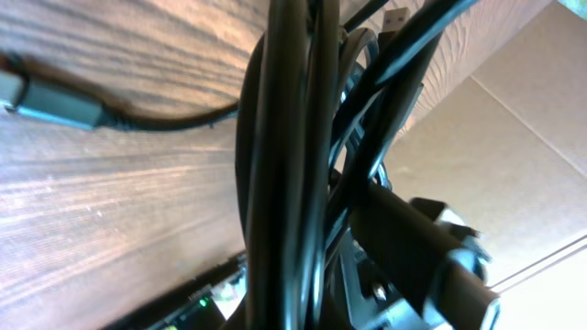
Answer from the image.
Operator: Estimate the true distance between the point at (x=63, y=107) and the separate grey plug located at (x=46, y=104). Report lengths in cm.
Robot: approximately 0.5 cm
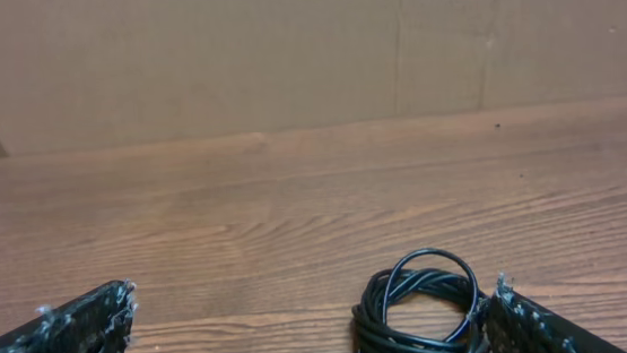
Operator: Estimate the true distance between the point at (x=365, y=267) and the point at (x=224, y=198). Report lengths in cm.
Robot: approximately 20.6 cm
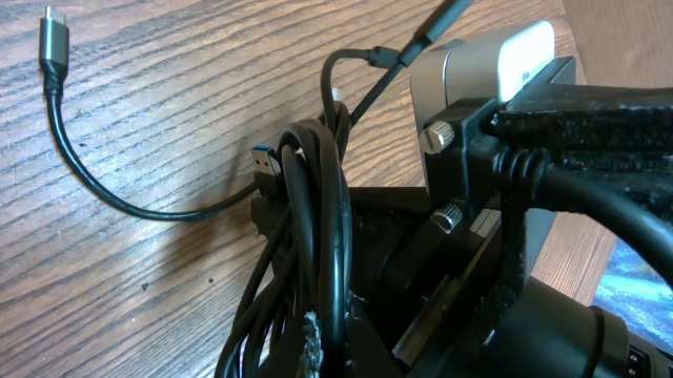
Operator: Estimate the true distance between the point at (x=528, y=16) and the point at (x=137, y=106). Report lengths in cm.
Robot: approximately 56.4 cm
